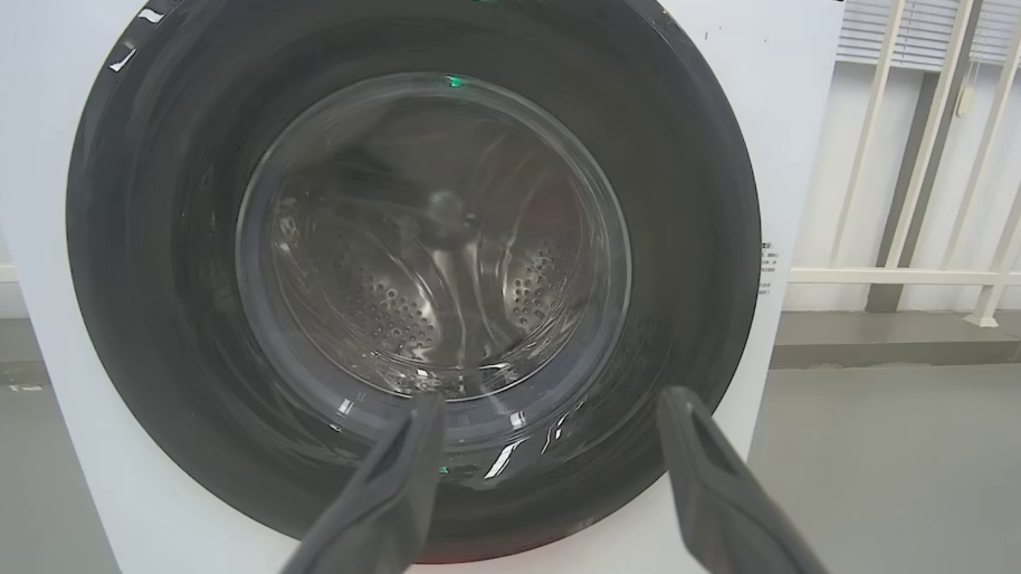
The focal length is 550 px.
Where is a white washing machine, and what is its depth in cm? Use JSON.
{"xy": [400, 160], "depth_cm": 40.2}
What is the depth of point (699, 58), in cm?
34.8
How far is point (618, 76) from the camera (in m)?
0.355
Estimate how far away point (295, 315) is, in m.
0.433
